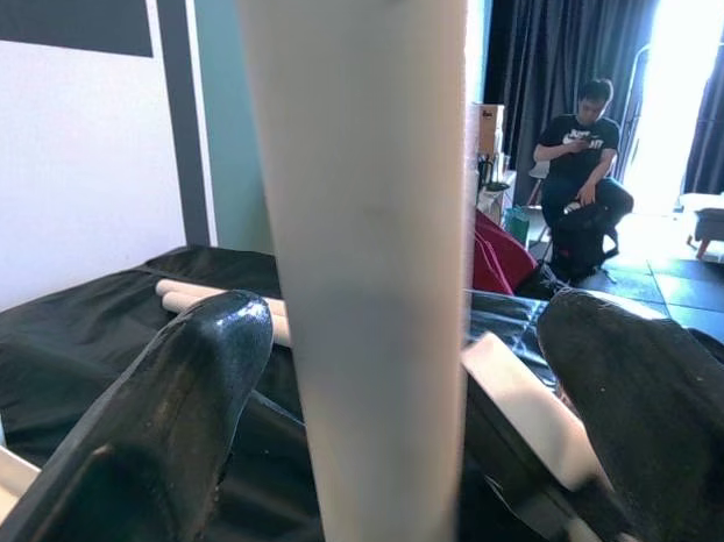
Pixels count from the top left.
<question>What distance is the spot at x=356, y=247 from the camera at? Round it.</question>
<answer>7cm</answer>
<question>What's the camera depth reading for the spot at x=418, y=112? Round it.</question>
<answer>7cm</answer>
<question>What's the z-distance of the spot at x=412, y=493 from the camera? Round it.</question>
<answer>10cm</answer>
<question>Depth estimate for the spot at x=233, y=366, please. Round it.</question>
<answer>8cm</answer>
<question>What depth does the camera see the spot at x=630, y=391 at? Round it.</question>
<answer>7cm</answer>
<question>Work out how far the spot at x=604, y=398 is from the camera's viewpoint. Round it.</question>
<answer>8cm</answer>
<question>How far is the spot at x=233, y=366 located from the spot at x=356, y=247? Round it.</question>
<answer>3cm</answer>
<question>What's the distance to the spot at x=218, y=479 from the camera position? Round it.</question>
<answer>8cm</answer>
